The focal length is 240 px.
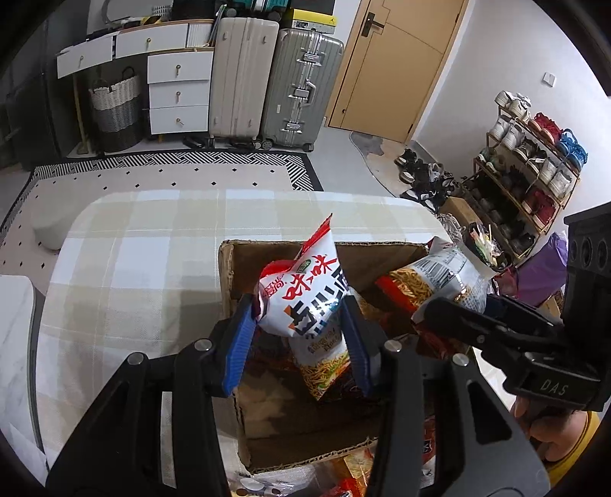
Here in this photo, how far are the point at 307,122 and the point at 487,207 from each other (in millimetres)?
1401

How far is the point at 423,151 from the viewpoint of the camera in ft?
7.48

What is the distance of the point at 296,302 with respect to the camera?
113mm

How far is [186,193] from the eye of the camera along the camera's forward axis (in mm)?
349

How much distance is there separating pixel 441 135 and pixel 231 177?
2215 millimetres

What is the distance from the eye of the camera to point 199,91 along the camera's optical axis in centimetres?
105.8

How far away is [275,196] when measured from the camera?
386mm

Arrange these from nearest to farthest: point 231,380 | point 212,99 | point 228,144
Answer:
point 231,380 → point 212,99 → point 228,144

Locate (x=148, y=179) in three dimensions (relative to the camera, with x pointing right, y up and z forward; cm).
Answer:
(-84.7, 35.1, 107.0)

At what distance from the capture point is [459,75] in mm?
1554

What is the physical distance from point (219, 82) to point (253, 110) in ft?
0.94

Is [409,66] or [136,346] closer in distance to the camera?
[136,346]

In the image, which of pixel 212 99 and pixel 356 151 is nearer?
pixel 212 99

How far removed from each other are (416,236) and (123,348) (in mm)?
468

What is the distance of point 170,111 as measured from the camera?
3.584ft

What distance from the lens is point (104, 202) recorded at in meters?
0.29

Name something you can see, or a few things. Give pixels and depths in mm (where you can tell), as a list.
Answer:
- patterned rug [172, 168]: 1163 mm
- wooden door [393, 65]: 1642 mm
- table [134, 249]: 258 mm
- box [229, 291]
- red-and-white bag [306, 294]: 115 mm

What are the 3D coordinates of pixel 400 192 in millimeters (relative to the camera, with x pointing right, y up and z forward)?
(734, 367, 1591)
